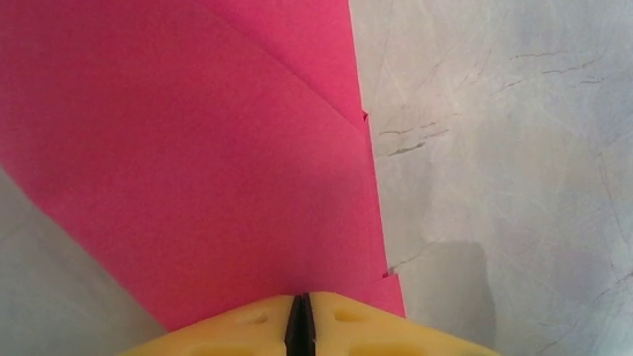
the pink paper at (186,95) position wrt fingertips: Left by 1.9 cm / up by 4.6 cm / forward by 0.4 cm.
